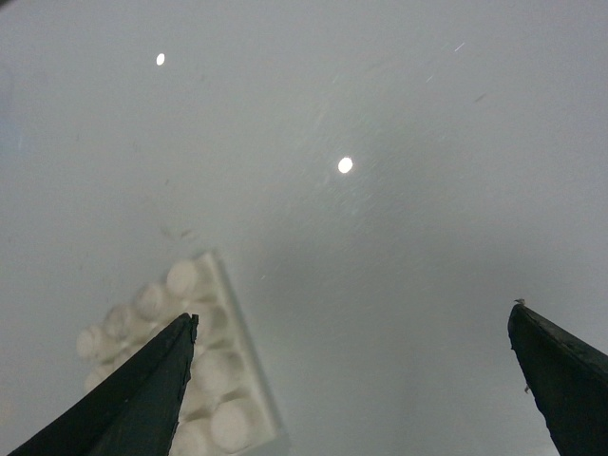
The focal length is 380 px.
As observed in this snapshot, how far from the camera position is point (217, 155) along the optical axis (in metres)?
0.303

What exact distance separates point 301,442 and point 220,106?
0.255 m

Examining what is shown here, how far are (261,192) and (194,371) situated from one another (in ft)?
0.421

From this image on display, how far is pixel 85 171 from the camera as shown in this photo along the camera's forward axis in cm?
37.5

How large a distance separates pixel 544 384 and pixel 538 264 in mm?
124

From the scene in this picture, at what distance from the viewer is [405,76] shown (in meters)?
0.244

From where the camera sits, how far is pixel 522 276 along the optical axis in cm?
19.2

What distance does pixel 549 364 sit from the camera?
8.4 cm

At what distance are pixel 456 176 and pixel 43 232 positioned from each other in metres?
0.395

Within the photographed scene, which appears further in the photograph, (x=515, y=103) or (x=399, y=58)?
(x=399, y=58)

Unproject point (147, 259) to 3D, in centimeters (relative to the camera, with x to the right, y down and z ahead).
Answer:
(-12.9, 2.2, 31.1)

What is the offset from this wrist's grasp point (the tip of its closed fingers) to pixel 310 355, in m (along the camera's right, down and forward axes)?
(-0.004, 0.054, 0.133)

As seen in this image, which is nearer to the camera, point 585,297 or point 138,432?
point 138,432

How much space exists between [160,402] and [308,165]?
203 millimetres

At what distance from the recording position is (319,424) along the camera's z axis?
0.731ft

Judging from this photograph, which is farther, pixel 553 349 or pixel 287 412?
pixel 287 412

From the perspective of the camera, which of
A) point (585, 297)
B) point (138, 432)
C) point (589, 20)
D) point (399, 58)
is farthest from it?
point (399, 58)

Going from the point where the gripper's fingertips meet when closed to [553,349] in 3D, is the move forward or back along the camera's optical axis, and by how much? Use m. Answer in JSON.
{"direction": "back", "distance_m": 0.019}

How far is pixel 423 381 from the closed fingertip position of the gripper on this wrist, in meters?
0.130

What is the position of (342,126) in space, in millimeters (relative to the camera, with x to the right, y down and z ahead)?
(26, -72, 258)

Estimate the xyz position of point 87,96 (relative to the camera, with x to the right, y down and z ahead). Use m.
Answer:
(-0.232, -0.146, 0.402)

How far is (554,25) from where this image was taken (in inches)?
8.30

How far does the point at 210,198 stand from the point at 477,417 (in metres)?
0.227

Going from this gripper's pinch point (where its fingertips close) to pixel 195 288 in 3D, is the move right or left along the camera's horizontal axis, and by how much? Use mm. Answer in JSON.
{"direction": "left", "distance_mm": 82}

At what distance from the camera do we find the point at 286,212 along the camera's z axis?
26.3 cm

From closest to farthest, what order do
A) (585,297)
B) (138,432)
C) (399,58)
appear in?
(138,432)
(585,297)
(399,58)

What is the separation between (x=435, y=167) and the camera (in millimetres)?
224
